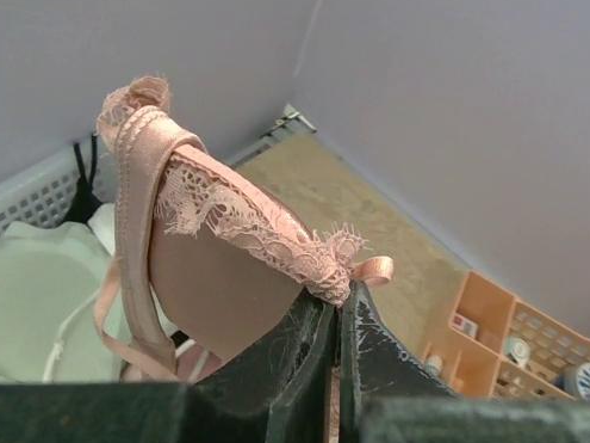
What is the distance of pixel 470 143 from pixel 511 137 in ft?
0.18

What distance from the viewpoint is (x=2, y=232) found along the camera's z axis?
48.0 centimetres

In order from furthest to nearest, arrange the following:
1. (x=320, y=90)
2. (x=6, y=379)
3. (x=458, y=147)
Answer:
1. (x=320, y=90)
2. (x=458, y=147)
3. (x=6, y=379)

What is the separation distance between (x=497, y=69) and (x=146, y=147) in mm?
470

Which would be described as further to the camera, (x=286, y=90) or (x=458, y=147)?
(x=286, y=90)

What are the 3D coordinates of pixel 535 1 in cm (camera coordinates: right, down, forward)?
(22.7, -20.8, 45.2)

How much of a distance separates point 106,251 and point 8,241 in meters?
0.08

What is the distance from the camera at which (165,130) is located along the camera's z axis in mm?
144

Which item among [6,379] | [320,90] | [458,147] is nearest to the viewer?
[6,379]

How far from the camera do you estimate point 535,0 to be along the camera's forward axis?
452 millimetres

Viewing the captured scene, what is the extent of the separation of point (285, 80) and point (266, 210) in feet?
2.05

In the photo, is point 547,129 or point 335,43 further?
point 335,43

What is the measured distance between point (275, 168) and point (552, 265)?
0.38 meters

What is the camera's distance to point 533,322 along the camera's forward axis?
22.35 inches

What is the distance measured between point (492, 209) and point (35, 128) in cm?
49.1

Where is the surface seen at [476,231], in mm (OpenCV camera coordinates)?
(238, 13, 649)

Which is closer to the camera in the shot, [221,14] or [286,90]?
[221,14]

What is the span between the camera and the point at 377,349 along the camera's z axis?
92 millimetres

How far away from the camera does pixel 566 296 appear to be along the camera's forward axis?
60.1 cm

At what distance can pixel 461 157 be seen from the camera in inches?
23.83

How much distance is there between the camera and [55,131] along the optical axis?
0.48 metres

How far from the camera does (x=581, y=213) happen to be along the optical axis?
53.2 cm

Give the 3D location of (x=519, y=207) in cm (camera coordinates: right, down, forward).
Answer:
(26.8, -1.7, 58.3)
